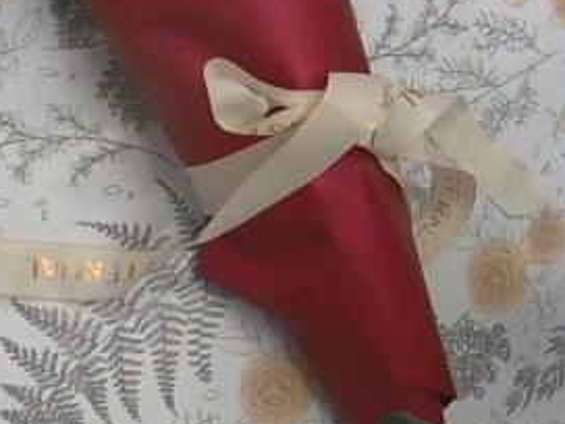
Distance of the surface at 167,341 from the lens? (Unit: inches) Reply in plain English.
In camera coordinates, the surface at 167,341 has a depth of 14.9 inches.
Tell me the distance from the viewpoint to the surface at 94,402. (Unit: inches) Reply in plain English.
The surface at 94,402 sits 14.2 inches from the camera.
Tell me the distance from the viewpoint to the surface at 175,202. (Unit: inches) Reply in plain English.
The surface at 175,202 is at a depth of 15.2 inches.
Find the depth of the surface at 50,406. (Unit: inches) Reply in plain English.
The surface at 50,406 has a depth from the camera of 13.8 inches.
